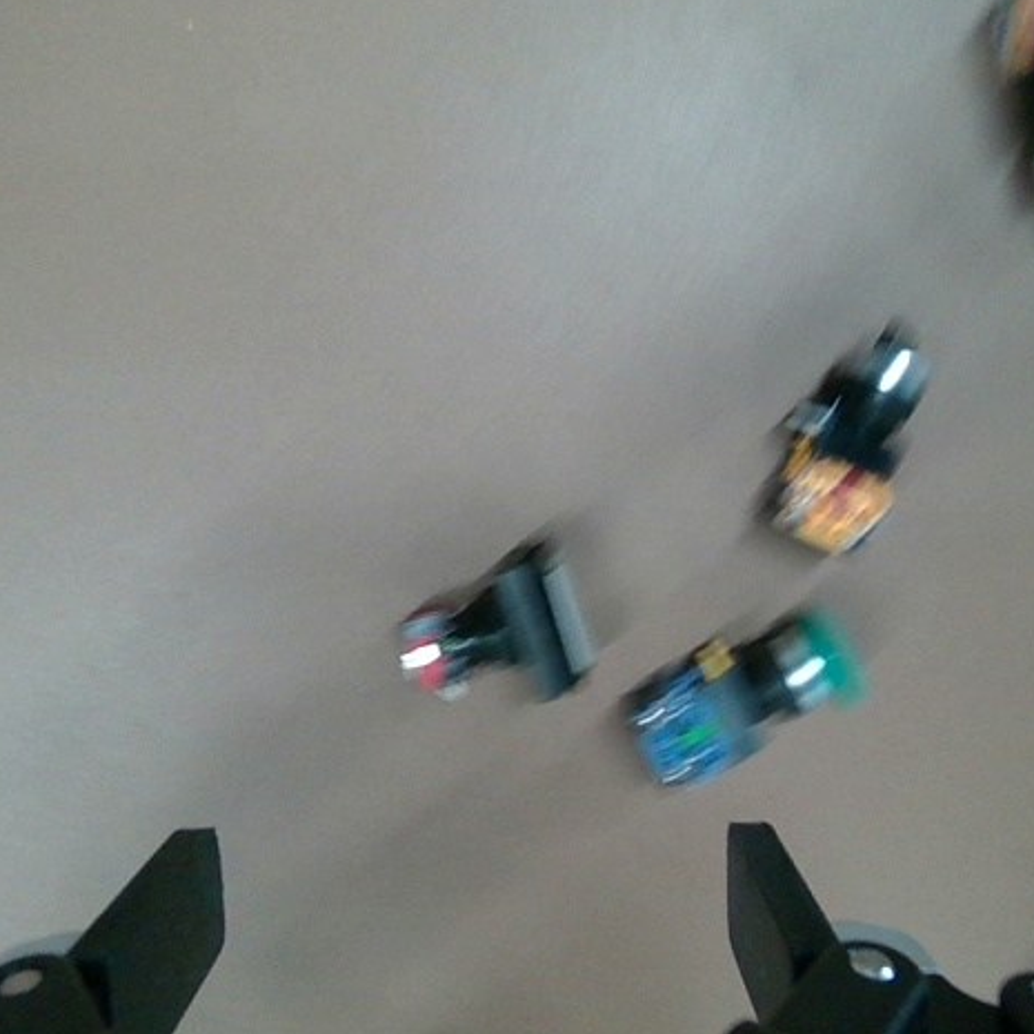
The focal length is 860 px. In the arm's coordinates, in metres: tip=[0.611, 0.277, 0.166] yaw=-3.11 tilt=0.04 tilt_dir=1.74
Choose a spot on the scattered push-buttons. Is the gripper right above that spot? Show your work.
Scattered push-buttons: pixel (496, 621)
Where the gripper would land: (494, 634)
Offset right in the image ≈ 0.001 m
Offset up in the image ≈ 0.005 m
Image right, in the arm's axes = (cos(yaw), sin(yaw)) = (cos(-3.11), sin(-3.11)) = (-1.000, -0.032)
Image up, in the arm's axes = (-sin(yaw), cos(yaw)) = (0.032, -1.000)
Move = offset right × image right + offset up × image up = 0.001 × (-1.000, -0.032) + 0.005 × (0.032, -1.000) = (-0.001, -0.005) m
New position = tip + move = (0.611, 0.277) + (-0.001, -0.005) = (0.610, 0.272) m
Length of the move = √((-0.001)² + (-0.005)²) = 0.005 m
Lined up (within 0.02 m)? 0.005 < 0.02, so yes
